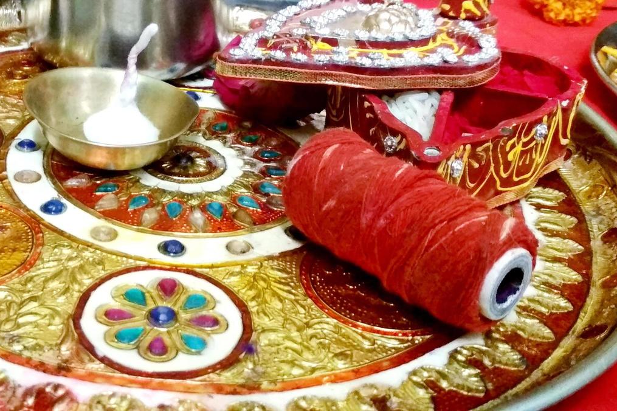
Q1. Sanity check: how long is the small brass bowl really?
A1. ~5.4 cm

Q2. The red thread spool is how far from the camera?
A2. ~30.2 cm

Q3. Ignore everything else; how wide is the red thread spool?
A3. ~3.1 cm

